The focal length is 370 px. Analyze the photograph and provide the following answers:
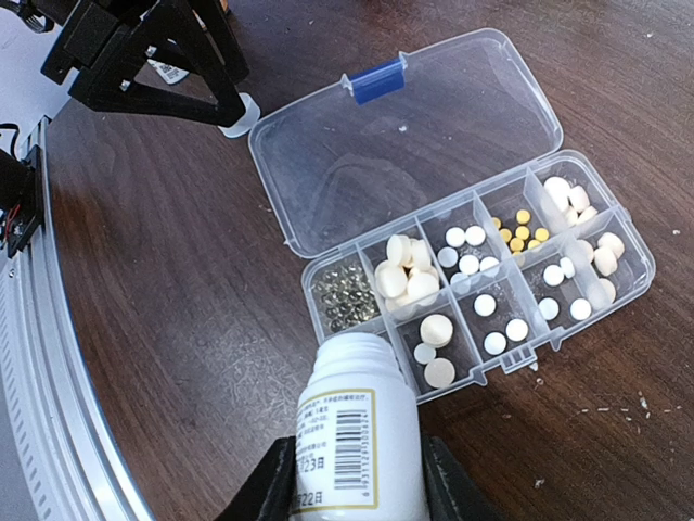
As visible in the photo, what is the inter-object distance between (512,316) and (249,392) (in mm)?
113

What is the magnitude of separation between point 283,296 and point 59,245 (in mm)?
244

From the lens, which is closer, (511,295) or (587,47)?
(511,295)

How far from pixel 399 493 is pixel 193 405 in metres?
0.13

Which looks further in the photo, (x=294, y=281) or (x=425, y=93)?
(x=425, y=93)

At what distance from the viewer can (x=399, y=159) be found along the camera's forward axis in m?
0.17

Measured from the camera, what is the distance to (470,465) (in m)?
0.11

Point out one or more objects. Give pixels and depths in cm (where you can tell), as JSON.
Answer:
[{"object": "blue latch", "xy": [378, 80], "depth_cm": 15.1}, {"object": "uncapped white bottle", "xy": [352, 430], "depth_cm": 7.5}, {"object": "clear organizer box", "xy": [624, 284]}]

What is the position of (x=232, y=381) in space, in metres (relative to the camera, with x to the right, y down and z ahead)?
(-0.055, 0.056, 0.155)

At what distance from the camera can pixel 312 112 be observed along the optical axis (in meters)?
0.15

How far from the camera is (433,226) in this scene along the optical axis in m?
0.15

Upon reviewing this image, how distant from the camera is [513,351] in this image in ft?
0.36

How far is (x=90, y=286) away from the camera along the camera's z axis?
21.3cm

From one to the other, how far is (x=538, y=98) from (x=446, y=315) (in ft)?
0.34

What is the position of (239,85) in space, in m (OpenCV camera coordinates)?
(-0.084, -0.128, 0.243)

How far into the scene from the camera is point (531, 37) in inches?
7.14

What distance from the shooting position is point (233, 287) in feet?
0.57

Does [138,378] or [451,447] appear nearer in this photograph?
[451,447]
